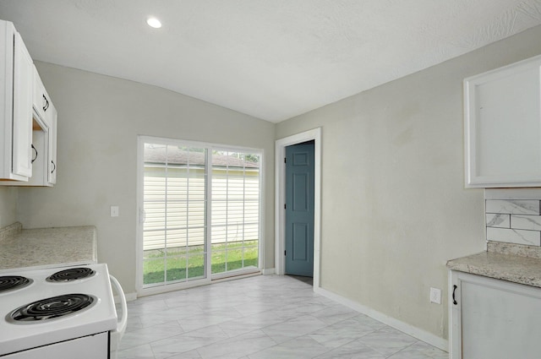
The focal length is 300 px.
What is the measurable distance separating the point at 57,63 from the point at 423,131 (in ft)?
12.3

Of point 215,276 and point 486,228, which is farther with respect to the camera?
point 215,276

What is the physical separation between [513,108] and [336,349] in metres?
2.12

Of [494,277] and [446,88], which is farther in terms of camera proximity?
[446,88]

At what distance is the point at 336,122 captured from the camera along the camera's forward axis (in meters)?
3.59

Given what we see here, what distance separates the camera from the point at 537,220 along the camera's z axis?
1979mm

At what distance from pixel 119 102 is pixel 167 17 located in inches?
63.8

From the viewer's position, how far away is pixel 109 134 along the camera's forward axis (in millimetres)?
3480

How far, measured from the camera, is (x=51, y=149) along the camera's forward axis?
2.68m

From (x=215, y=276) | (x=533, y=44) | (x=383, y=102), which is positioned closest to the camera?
(x=533, y=44)

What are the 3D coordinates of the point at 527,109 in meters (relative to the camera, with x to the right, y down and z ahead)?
(1.48, -0.40, 1.74)

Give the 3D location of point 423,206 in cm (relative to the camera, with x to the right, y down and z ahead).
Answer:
(134, 24, 263)

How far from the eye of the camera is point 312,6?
6.66 feet

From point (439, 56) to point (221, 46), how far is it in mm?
1824

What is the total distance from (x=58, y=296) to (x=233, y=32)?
2127mm

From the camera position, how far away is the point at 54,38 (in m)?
2.71

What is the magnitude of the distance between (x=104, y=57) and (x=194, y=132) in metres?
1.33

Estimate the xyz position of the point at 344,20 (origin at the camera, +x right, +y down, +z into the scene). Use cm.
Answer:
(53, -113, 215)

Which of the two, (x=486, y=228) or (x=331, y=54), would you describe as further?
(x=331, y=54)

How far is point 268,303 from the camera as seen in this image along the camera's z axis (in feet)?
11.3

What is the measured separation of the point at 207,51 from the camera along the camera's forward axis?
2770 millimetres

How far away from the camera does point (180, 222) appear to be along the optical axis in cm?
395

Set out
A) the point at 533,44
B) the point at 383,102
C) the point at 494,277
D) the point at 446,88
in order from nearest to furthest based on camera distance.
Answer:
the point at 494,277, the point at 533,44, the point at 446,88, the point at 383,102
